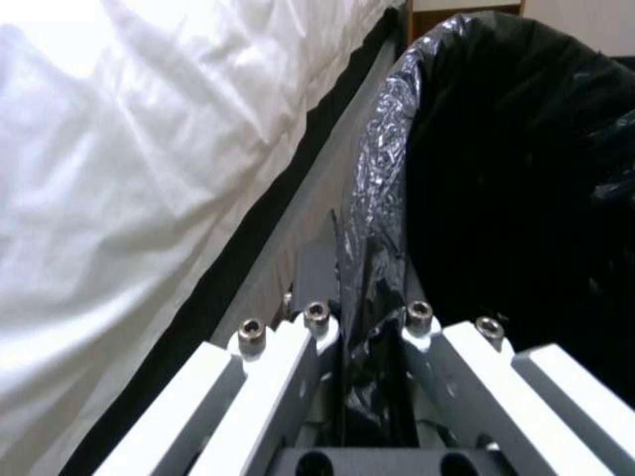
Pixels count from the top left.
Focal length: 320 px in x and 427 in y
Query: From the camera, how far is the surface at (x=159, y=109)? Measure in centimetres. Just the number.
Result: 26.9
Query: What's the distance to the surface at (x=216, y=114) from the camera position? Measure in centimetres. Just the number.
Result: 32.5
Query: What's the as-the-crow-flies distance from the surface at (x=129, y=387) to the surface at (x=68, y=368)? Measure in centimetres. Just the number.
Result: 9.9
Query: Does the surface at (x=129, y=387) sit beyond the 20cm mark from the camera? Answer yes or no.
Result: yes
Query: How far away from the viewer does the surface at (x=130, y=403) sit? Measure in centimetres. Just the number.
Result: 31.3
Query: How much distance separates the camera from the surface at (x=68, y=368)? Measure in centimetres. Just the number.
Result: 21.8
